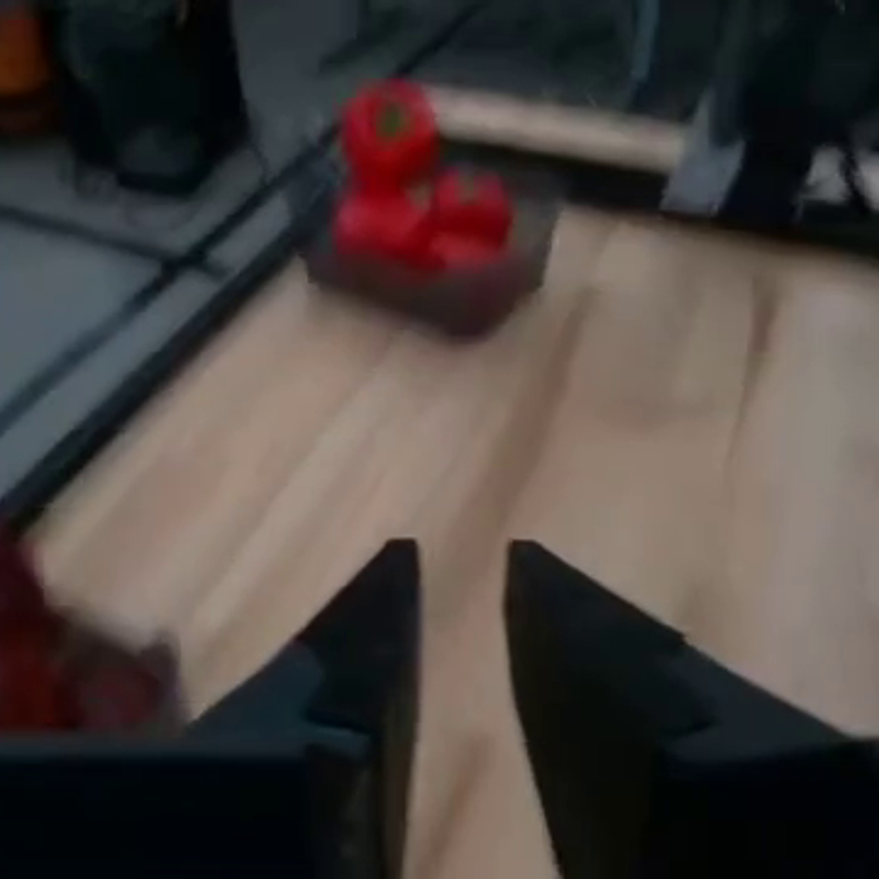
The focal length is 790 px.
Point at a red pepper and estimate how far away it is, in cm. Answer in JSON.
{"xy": [387, 118], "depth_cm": 61.1}
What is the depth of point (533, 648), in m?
0.093
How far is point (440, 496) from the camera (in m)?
0.503
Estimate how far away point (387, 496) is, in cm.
50.5
